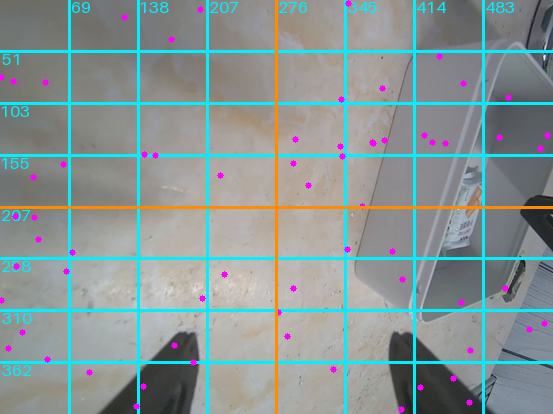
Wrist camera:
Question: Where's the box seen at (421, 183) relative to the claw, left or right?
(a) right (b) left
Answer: a

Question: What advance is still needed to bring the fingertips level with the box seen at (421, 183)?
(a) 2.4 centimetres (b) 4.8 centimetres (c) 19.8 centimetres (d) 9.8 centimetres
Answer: d

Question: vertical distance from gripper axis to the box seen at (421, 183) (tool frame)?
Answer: 0.7 centimetres up

